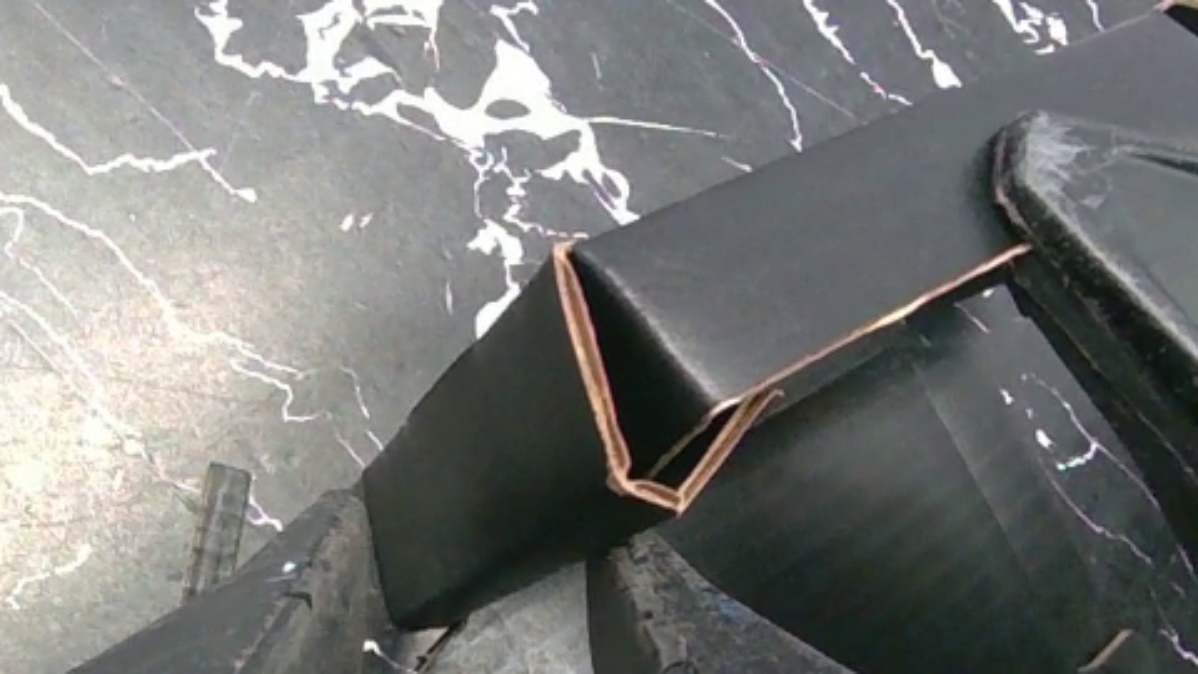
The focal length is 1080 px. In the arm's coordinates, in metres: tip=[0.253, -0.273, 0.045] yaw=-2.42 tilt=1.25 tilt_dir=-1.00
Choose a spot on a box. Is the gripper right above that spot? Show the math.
Box: at (682, 320)
Spot straight below the gripper: (472, 523)
Error right in the picture ≈ 0.002 m
Error up in the picture ≈ 0.011 m
Picture right, in the arm's axes = (cos(yaw), sin(yaw)) = (cos(-2.42), sin(-2.42)) = (-0.751, -0.661)
Picture up, in the arm's axes = (-sin(yaw), cos(yaw)) = (0.661, -0.751)
Move = error right × picture right + error up × picture up = 0.002 × (-0.751, -0.661) + 0.011 × (0.661, -0.751) = (0.006, -0.010) m
New position = tip + move = (0.253, -0.273) + (0.006, -0.010) = (0.259, -0.283) m
Length of the move = √(0.006² + (-0.010)²) = 0.012 m
Lined up (within 0.02 m)? 0.012 < 0.02, so yes
